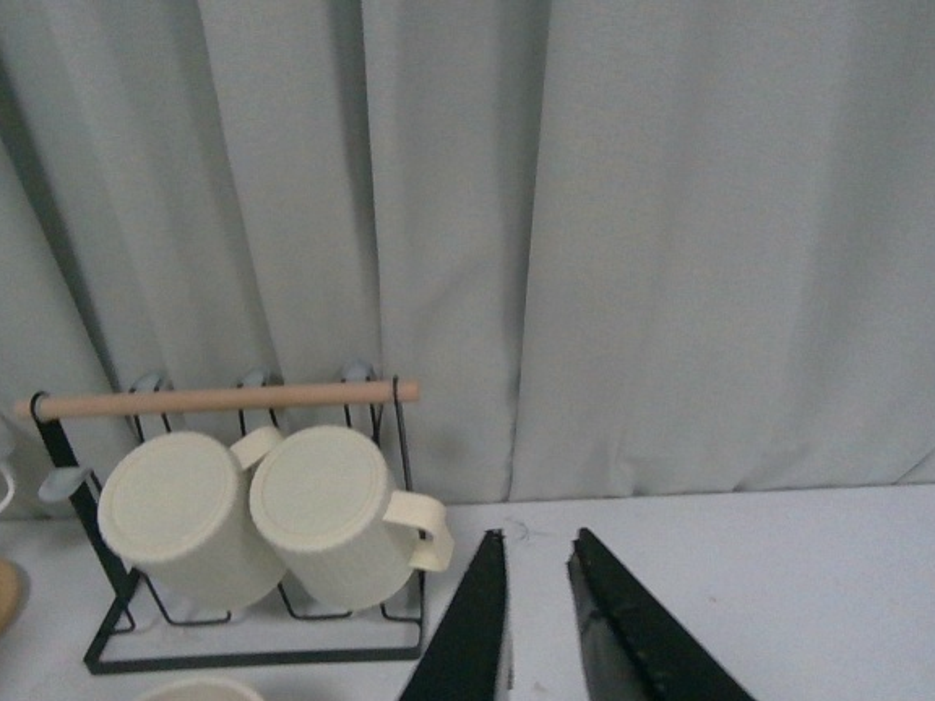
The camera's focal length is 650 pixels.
The physical width of the cup @ column 325, row 502 comes out to 7 cm.
The cup @ column 325, row 502 appears at a camera distance of 34 cm.
